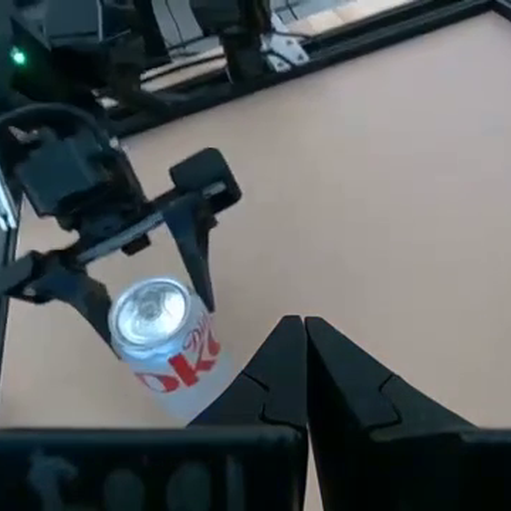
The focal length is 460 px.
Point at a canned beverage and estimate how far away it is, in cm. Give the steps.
Location: (166, 345)
Edges: (135, 374), (207, 314)
Span in the image = √((207 − 135)² + (374 − 314)²) = 94 px
True span ≈ 5.8 cm
Distance = focal length × true span / span in the image = 460 × 5.8 / 94 = 28.4 cm
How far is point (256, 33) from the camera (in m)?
0.627
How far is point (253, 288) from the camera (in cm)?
44.4
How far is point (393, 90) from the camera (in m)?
0.603
